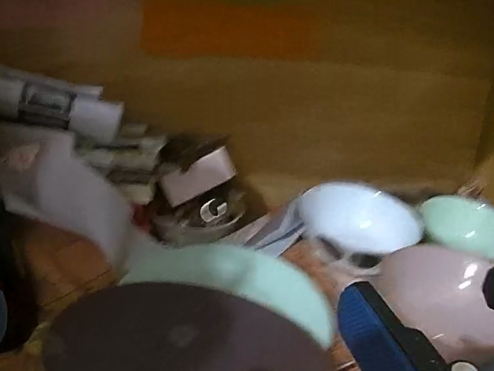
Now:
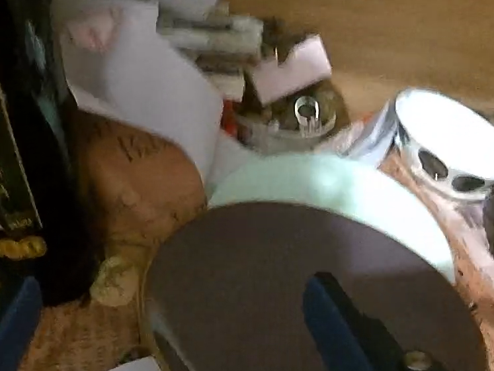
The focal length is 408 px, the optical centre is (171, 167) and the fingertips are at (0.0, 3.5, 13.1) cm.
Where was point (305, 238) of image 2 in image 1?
[195, 310]
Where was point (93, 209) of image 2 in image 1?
[27, 283]
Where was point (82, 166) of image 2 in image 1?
[18, 251]
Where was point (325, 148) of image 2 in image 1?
[227, 239]
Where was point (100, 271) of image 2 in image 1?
[34, 330]
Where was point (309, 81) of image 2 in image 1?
[215, 185]
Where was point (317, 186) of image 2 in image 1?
[215, 271]
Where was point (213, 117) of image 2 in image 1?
[121, 218]
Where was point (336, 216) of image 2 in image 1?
[227, 295]
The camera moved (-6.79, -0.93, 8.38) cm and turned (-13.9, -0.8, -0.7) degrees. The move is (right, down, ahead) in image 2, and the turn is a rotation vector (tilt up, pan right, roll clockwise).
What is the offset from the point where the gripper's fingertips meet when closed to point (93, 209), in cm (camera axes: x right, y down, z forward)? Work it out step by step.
Match in image 1: (27, 283)
Lens distortion: too large to triangulate
Estimated depth ≈ 24.7 cm
Right of the camera = (x - centre x) · depth / focal length = (93 - 171) · 24.7 / 408 = -4.7 cm
Down from the camera = (y - centre y) · depth / focal length = (209 - 167) · 24.7 / 408 = 2.5 cm
Offset = (right, down, depth) - fingertips = (-4.7, 2.5, 24.7) - (0.0, 3.5, 13.1) = (-4.7, -1.0, 11.6) cm
If I closed now, would that point be between the fingertips? no
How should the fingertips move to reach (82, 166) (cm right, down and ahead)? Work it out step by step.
Match in image 1: (18, 251)
Lens distortion: too large to triangulate
Estimated depth ≈ 24.1 cm
Right of the camera = (x - centre x) · depth / focal length = (82 - 171) · 24.1 / 408 = -5.3 cm
Down from the camera = (y - centre y) · depth / focal length = (166 - 167) · 24.1 / 408 = -0.1 cm
Offset = (right, down, depth) - fingertips = (-5.3, -0.1, 24.1) - (0.0, 3.5, 13.1) = (-5.3, -3.6, 11.0) cm
If I closed now, would that point be between the fingertips? no
